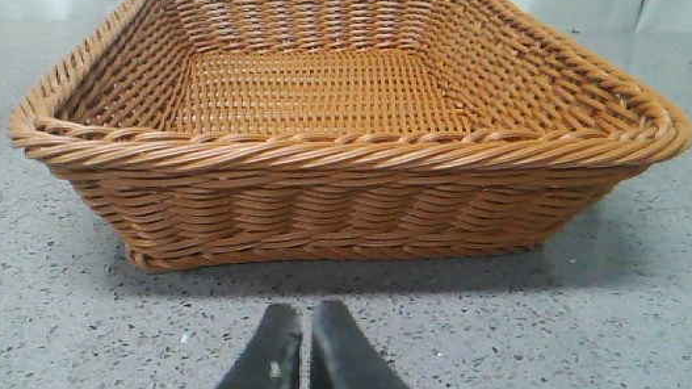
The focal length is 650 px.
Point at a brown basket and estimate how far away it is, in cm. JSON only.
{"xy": [252, 116], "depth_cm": 38.1}
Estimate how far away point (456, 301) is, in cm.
24.5
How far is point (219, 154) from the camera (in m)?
0.20
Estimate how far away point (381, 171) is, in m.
0.21
